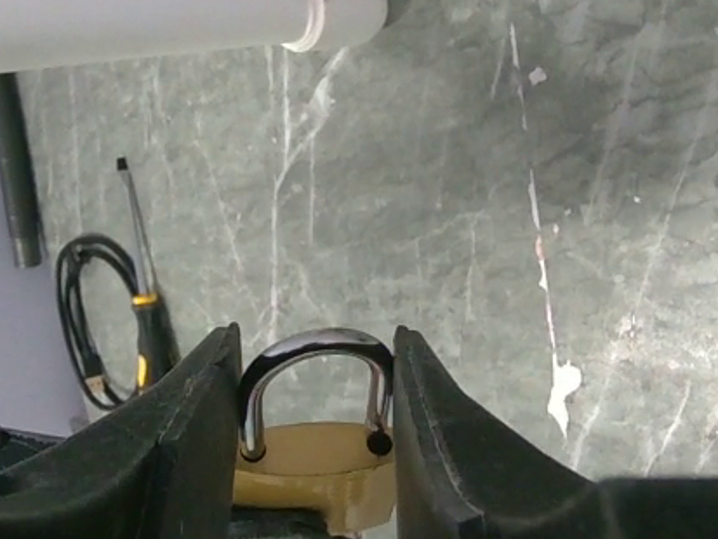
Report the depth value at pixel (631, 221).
28.1 cm.
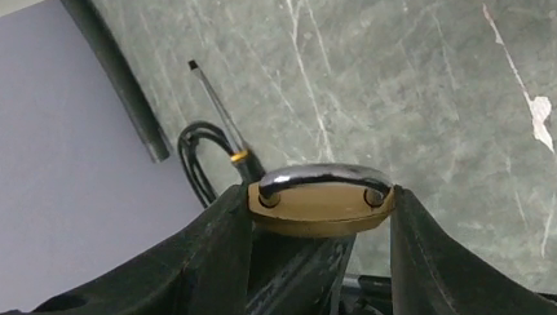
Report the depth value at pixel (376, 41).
34.5 cm.
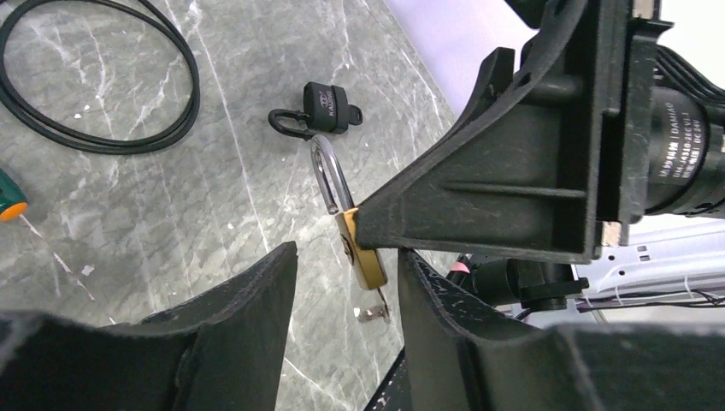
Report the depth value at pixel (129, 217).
28.7 cm.
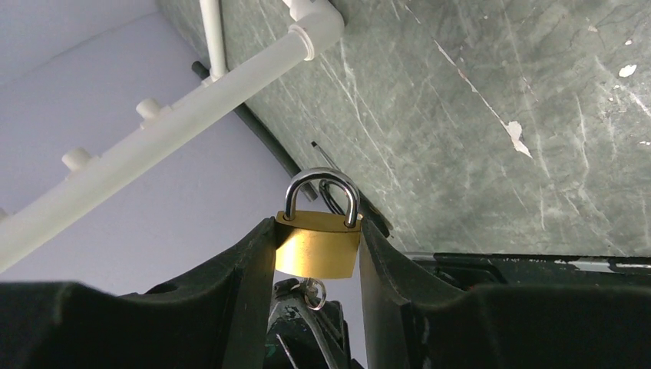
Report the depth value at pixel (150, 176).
66.5 cm.
